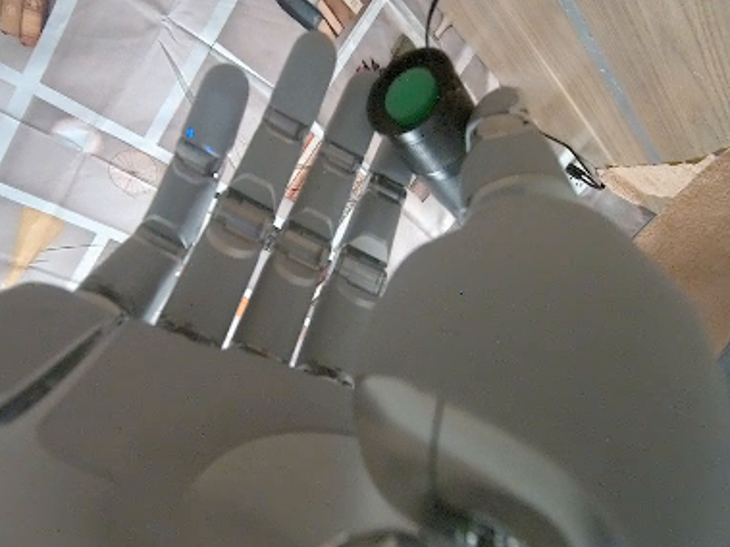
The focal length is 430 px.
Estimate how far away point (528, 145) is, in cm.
9.7
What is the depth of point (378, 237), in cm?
13.9
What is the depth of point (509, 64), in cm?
64.6
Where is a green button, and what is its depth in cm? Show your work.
Pixel: (411, 97)
Edge pixels: (395, 79), (428, 112)
Span in the image = √((428 − 395)² + (112 − 79)²) = 47 px
Physical span ≈ 1.4 cm
Distance from the camera = focal length × physical span ÷ span in the image = 430 × 1.4 ÷ 47 = 12.8 cm
